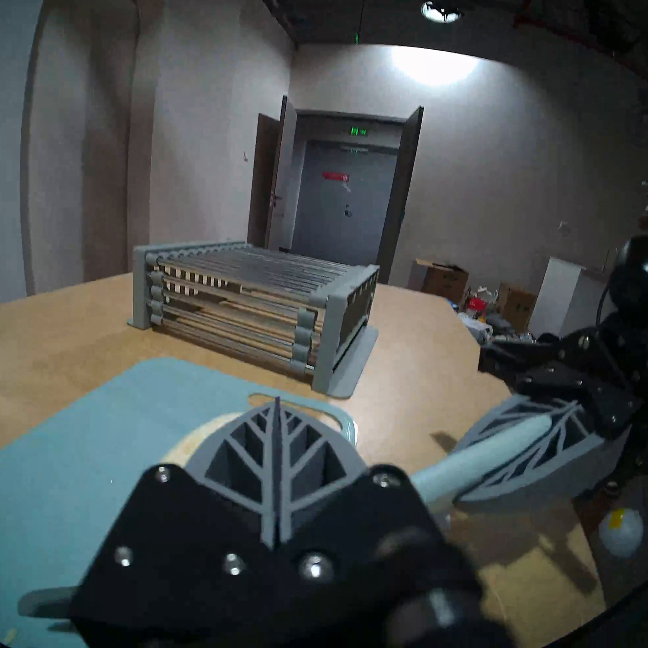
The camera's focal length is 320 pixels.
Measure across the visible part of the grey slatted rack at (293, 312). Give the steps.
True size ≈ 31.2 cm
Edge pixels: (133, 291), (377, 335)
Apparent size = √((377 − 133)² + (335 − 291)²) = 248 px
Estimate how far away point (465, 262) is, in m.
3.710
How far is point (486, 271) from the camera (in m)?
3.656
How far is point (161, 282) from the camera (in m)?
0.322
